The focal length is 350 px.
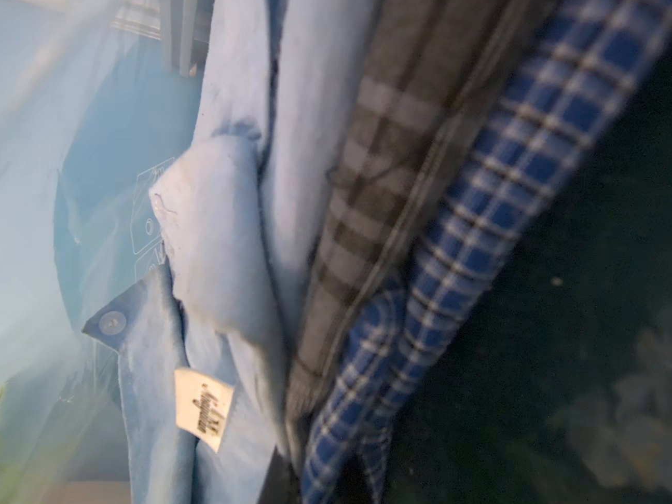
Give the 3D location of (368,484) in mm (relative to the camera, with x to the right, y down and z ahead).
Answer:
(6, 44, 71)

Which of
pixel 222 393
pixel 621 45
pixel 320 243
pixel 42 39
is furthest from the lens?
pixel 42 39

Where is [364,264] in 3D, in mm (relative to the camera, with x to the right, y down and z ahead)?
(5, 2, 64)

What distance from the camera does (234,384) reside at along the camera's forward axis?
105 millimetres

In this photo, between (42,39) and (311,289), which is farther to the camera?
(42,39)

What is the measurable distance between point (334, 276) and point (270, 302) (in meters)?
0.023

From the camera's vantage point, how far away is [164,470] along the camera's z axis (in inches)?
5.29

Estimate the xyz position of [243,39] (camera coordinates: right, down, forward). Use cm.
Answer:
(-2.4, -5.1, 8.9)

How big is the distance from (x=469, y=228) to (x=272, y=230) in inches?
1.67

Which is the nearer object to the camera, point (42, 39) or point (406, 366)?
point (406, 366)

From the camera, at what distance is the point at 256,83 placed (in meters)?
0.086

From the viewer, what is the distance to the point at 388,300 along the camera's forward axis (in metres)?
0.066

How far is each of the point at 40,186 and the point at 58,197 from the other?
2.3 centimetres

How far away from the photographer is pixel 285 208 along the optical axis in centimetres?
7.7

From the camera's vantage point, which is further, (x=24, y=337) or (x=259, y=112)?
(x=24, y=337)

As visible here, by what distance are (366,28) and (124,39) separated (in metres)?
0.470

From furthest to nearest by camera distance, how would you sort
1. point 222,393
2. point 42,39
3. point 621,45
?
point 42,39, point 222,393, point 621,45

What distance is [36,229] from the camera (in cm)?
38.2

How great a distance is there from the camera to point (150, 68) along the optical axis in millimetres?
409

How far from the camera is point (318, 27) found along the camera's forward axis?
64mm

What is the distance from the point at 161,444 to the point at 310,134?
5.48 inches

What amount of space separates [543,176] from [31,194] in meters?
0.511

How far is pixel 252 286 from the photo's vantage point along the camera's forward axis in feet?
0.264
